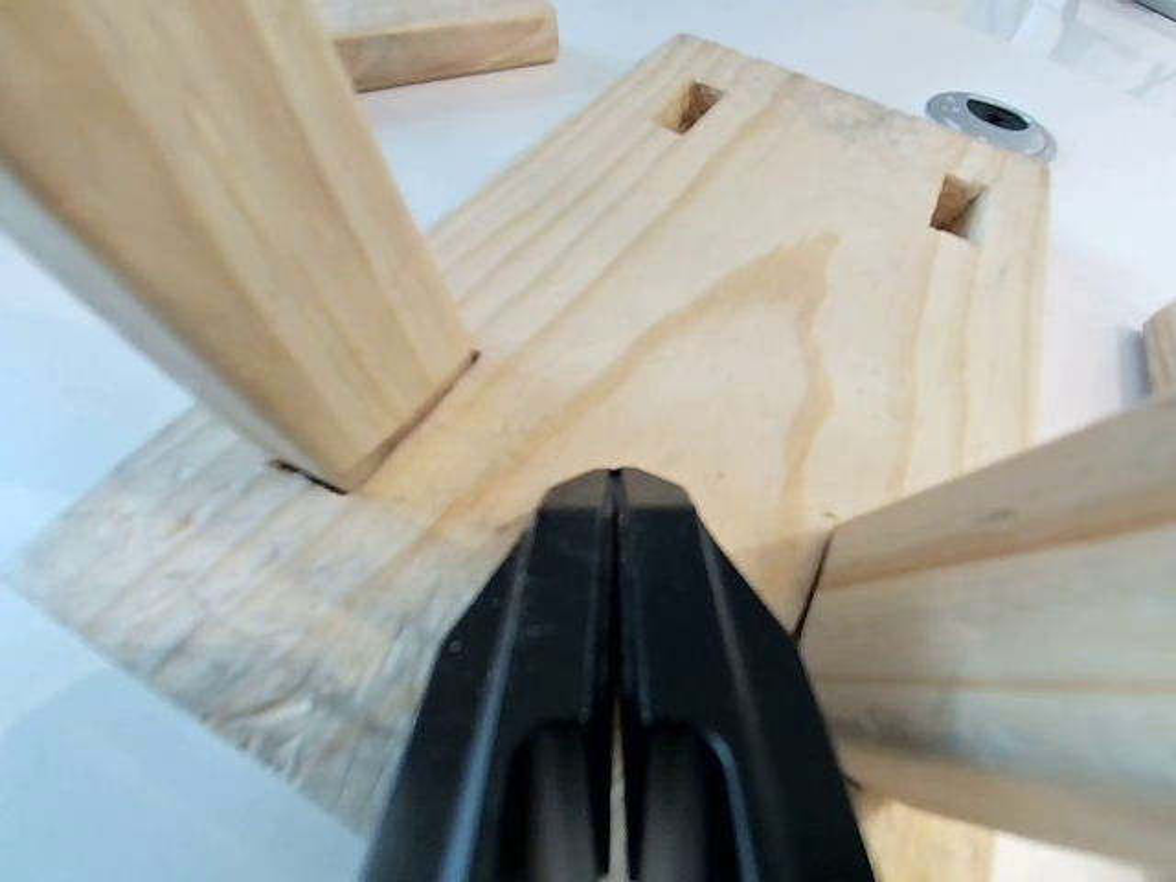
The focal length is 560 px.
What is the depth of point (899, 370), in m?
0.124
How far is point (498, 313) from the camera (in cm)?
12.1
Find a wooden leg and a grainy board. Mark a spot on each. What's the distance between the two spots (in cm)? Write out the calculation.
Wooden leg: at (193, 175), depth ≈ 6.5 cm
Grainy board: at (724, 307), depth ≈ 12.7 cm
Difference in the image plane ≈ 7.7 cm
Depth difference = 12.7 − 6.5 = 6.2 cm
Distance = √(difference in the image plane² + depth difference²) = √(7.7² + 6.2²) = 9.9 cm
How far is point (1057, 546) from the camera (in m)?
0.063
